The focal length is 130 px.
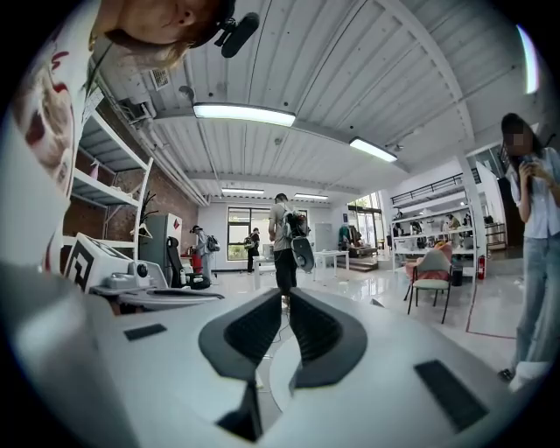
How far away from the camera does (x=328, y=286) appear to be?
276.3 cm

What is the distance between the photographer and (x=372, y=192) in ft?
13.57

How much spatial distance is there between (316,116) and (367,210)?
4771 millimetres

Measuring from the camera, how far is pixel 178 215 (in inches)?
119.87

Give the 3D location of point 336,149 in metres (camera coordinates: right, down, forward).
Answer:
(1.059, -1.527, 2.423)

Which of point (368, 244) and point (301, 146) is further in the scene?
point (368, 244)

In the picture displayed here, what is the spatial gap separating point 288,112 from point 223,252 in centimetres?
477.8

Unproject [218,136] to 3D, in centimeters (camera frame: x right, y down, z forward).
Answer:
(-119.5, -153.6, 196.1)

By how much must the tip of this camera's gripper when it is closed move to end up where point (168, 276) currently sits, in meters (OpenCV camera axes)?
(-1.793, 0.782, 1.445)

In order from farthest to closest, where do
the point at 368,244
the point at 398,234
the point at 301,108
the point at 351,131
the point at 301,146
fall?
the point at 368,244, the point at 398,234, the point at 301,146, the point at 351,131, the point at 301,108

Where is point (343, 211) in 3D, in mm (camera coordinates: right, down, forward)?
(2676, -531, 5763)

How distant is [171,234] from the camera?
1773 millimetres

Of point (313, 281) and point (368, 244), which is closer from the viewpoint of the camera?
point (313, 281)

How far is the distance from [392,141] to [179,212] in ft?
17.59

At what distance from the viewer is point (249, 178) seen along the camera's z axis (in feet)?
11.07

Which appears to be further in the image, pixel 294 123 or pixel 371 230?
pixel 371 230

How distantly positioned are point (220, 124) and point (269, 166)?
1527 mm

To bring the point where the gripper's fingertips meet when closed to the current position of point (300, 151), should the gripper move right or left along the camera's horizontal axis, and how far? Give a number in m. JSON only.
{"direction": "right", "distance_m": 0.328}

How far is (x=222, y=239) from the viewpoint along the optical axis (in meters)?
4.72

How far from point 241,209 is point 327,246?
146.09 inches

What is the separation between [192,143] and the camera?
6.463ft

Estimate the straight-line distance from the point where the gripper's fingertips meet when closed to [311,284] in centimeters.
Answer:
329.1

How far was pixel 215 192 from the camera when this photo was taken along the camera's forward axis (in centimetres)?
433.2

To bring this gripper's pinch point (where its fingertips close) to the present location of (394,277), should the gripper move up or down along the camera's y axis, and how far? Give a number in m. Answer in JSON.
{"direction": "down", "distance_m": 1.306}

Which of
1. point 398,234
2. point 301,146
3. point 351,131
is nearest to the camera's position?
point 351,131

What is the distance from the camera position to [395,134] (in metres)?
1.75

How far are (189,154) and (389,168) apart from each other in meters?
4.92
